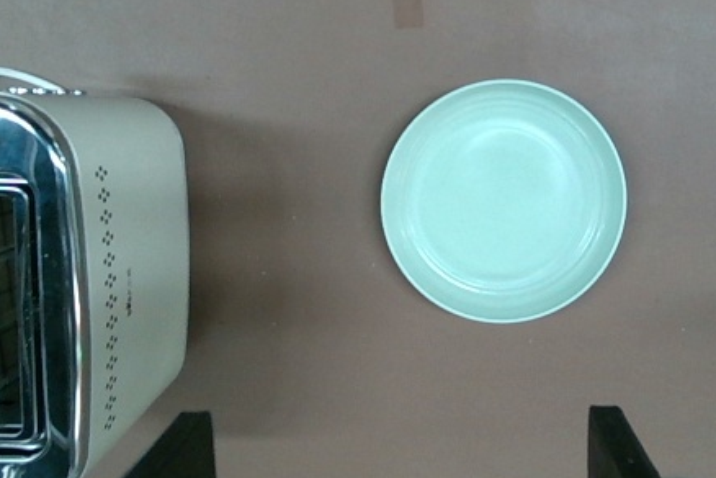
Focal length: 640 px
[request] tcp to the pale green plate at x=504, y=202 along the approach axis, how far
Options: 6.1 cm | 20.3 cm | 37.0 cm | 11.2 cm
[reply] 37.0 cm
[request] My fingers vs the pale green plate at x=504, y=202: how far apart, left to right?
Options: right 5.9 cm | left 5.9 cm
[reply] right 5.9 cm
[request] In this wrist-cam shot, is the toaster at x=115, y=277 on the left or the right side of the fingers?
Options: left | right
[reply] left
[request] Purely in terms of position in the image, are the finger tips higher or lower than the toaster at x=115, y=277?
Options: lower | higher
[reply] lower
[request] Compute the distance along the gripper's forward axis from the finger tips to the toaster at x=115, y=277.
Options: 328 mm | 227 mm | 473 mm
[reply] 227 mm
